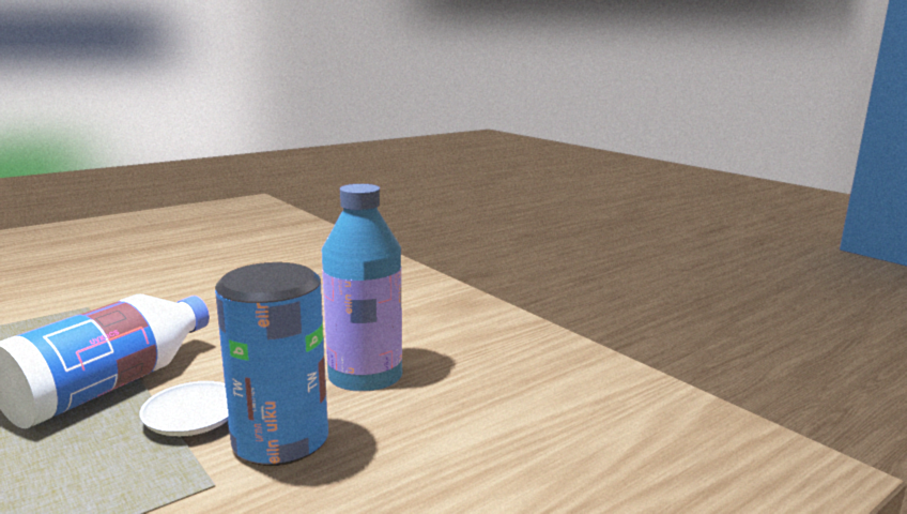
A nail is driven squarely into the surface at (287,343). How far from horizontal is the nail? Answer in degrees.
Roughly 0°
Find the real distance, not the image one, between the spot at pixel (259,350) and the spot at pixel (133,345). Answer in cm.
Roughly 16.2 cm
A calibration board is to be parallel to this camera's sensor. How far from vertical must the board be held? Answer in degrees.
Roughly 18°
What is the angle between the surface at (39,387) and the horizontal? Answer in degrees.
Roughly 78°
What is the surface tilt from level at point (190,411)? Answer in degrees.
Roughly 0°
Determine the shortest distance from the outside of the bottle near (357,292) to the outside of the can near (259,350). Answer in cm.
Roughly 4.7 cm
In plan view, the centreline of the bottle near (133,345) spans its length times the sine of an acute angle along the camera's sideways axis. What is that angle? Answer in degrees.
Roughly 31°
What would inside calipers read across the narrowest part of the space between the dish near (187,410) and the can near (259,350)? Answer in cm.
Roughly 0.7 cm
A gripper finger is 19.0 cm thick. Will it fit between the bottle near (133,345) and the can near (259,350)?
No
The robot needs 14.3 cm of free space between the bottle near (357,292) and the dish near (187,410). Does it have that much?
No
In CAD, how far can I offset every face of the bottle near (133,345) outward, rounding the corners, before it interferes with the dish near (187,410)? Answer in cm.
Roughly 3.3 cm
